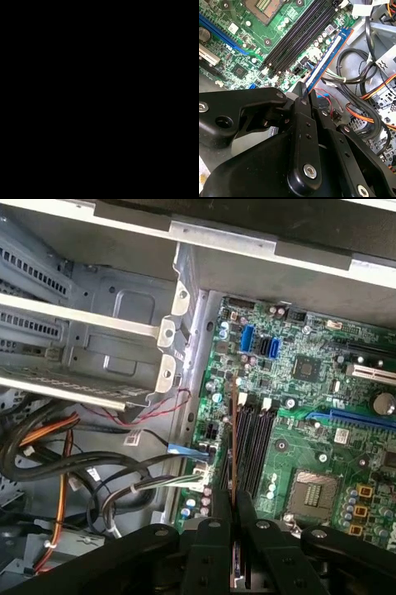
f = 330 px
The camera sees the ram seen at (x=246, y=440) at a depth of 287 mm.
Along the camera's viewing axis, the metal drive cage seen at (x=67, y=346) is 305 mm out.
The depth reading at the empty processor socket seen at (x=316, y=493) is 293 mm.
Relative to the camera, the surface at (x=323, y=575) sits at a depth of 101 mm.
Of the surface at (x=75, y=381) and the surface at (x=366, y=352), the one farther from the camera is the surface at (x=366, y=352).
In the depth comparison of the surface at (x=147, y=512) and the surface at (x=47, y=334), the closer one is the surface at (x=47, y=334).
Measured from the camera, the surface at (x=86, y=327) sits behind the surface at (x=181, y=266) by 152 mm.
